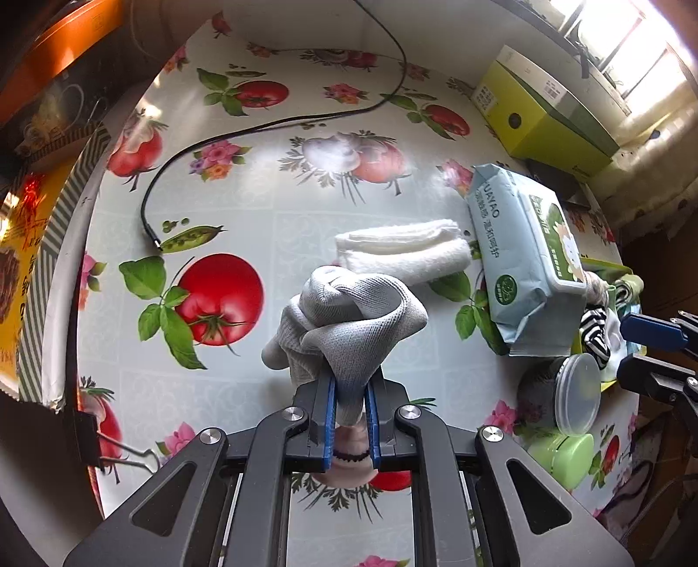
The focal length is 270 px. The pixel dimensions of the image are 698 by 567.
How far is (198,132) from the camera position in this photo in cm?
21.1

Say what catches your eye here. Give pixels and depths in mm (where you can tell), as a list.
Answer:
- rolled white towel [406,253]: 187 mm
- balled grey sock [349,314]: 99 mm
- black cable [247,131]

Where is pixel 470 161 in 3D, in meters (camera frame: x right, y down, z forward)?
(0.149, -0.158, 0.271)

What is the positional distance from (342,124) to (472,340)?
249 mm

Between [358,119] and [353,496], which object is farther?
[358,119]

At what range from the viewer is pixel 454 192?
24.5 centimetres

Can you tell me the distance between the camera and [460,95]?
0.34 meters

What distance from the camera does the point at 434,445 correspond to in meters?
0.06

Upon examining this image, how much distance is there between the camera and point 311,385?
0.10 meters

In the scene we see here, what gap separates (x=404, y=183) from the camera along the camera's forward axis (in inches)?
9.26

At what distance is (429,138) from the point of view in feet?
0.88

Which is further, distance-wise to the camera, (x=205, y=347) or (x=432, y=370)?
(x=432, y=370)

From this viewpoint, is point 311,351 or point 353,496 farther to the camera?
point 353,496

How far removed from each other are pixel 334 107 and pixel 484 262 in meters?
0.23

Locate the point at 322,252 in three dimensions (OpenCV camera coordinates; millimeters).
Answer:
(-18, -30, 199)

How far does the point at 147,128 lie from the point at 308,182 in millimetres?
185

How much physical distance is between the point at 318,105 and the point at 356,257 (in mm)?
209

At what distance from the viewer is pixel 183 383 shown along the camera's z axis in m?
0.15
